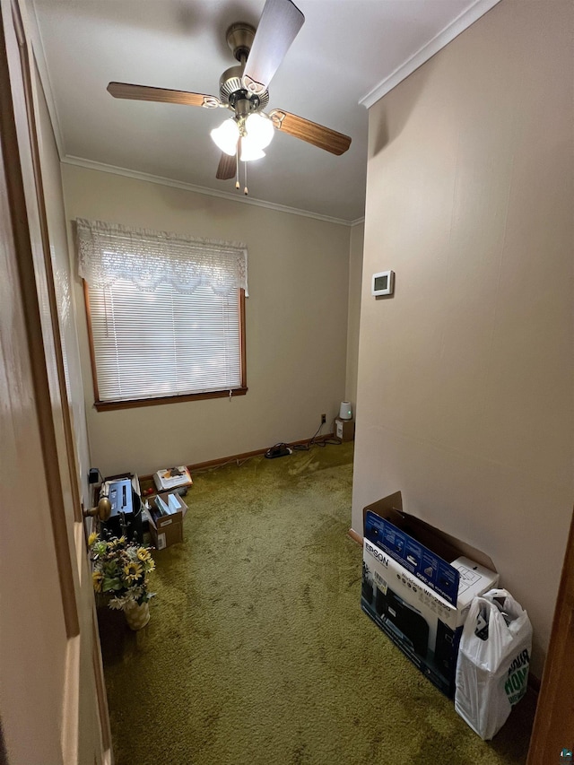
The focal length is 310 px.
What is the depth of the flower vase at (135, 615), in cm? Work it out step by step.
Edge pixels: (135, 602), (135, 631)
Actual size ≈ 13.8 cm
Size in the image = 631 − 602 = 29 px
Distance = focal length × actual size ÷ size in the image = 310 × 13.8 ÷ 29 = 147.5 cm
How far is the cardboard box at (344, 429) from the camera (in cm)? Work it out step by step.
Edge pixels: (344, 419), (344, 441)
Actual size ≈ 27.0 cm
Size in the image = 441 − 419 = 22 px
Distance = focal length × actual size ÷ size in the image = 310 × 27.0 ÷ 22 = 380.5 cm
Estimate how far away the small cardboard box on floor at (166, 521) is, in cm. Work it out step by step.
Edge pixels: (166, 492), (166, 548)
Actual size ≈ 36.6 cm
Size in the image = 548 − 492 = 56 px
Distance = focal length × actual size ÷ size in the image = 310 × 36.6 ÷ 56 = 202.6 cm
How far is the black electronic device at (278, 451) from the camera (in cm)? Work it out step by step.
Edge pixels: (264, 455), (292, 449)
Actual size ≈ 31.6 cm
Size in the image = √((292 − 264)² + (455 − 449)²) = 29 px
Distance = focal length × actual size ÷ size in the image = 310 × 31.6 ÷ 29 = 337.8 cm
